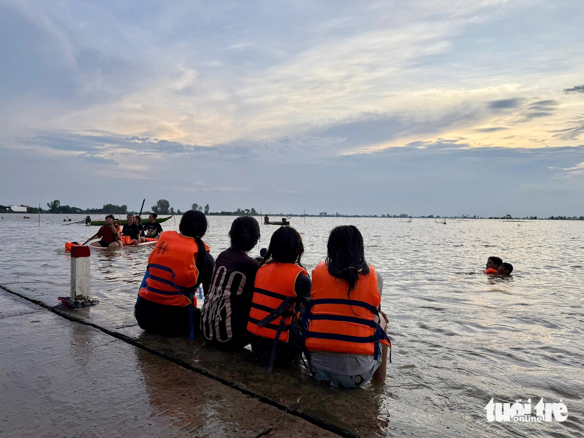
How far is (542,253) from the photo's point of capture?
2473cm

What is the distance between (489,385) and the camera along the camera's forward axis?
443cm

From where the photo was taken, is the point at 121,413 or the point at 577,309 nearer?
the point at 121,413

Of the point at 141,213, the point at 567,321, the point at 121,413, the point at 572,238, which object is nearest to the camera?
the point at 121,413

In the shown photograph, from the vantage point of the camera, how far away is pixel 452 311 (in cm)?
843

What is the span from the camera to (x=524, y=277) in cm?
1412

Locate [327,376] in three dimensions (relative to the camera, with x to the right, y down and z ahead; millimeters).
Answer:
(324, 1436, 3566)

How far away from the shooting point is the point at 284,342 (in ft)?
12.7

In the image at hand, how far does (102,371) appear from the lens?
3.66 metres

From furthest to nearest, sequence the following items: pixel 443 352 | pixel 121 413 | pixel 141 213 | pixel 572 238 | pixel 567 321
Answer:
pixel 572 238
pixel 141 213
pixel 567 321
pixel 443 352
pixel 121 413

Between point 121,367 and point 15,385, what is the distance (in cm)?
83

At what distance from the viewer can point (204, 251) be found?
15.1 ft

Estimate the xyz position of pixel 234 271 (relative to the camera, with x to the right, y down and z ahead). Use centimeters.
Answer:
(-60, 55, 409)

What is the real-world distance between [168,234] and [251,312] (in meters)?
1.42

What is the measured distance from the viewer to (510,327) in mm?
7297

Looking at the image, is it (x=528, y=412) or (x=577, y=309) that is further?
(x=577, y=309)

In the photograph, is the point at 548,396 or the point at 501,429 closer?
the point at 501,429

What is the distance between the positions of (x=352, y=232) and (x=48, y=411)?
2746 mm

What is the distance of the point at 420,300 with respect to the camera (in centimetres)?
943

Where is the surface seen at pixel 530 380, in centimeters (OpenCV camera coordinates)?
(286, 194, 468)

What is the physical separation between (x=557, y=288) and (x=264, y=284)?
1157cm

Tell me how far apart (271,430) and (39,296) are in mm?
5912

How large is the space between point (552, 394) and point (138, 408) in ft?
14.0
